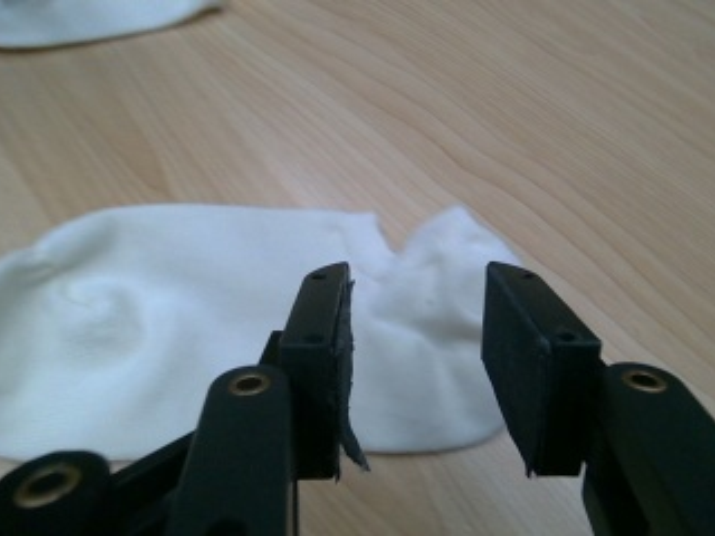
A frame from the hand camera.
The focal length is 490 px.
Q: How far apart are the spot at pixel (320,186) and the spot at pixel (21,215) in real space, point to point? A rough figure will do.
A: The segment joining the spot at pixel (320,186) and the spot at pixel (21,215) has a length of 11 cm.
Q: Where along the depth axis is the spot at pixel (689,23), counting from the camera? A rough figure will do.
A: The range from the camera to the spot at pixel (689,23) is 29 cm.
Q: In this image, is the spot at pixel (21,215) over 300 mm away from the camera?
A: no
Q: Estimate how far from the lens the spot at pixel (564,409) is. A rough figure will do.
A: The spot at pixel (564,409) sits 7 cm from the camera.
